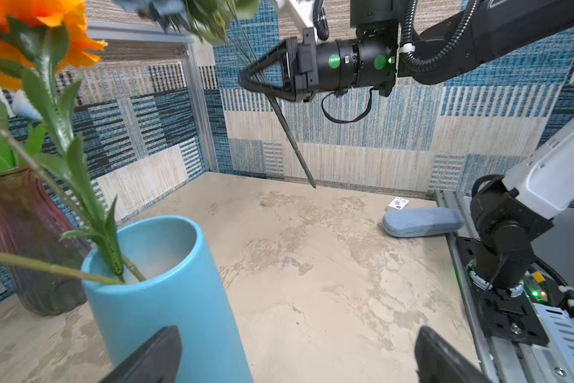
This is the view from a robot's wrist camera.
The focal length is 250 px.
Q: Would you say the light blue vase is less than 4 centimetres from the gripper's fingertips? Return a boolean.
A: false
